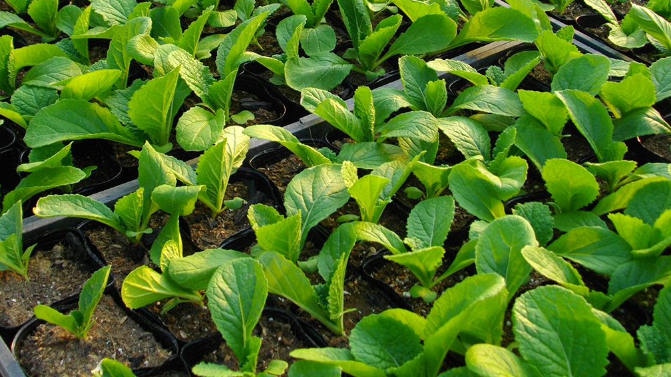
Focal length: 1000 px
The real-world distance between the black pot @ column 132, row 315 and the napa cabbage seedling @ column 416, row 335 is approximately 161mm.
The direct distance between the plastic pot @ column 42, row 245 and the green leaf @ column 76, row 125 works out to 79mm.
Between the plastic pot @ column 42, row 245 and the napa cabbage seedling @ column 416, row 335, the one more in the foreground is the napa cabbage seedling.
The longest measurement of the black pot @ column 132, row 315 is around 85mm.
